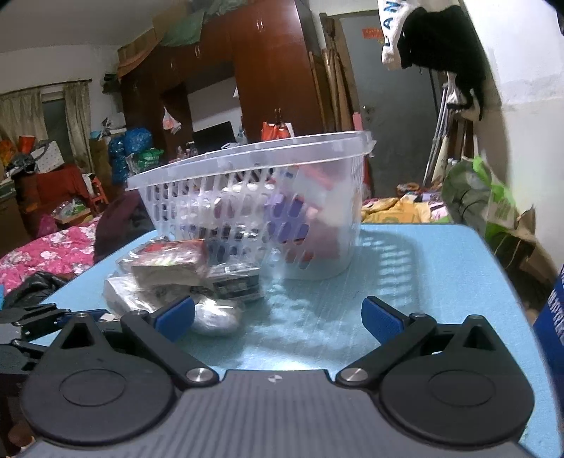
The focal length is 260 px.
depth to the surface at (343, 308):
20 centimeters
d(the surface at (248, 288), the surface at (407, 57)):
111 centimeters
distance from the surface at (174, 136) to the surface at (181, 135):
11 centimeters
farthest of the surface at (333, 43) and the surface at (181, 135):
the surface at (181, 135)
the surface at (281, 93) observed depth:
215 centimeters
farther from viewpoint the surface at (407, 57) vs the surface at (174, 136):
the surface at (174, 136)
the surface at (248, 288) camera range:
22 centimeters
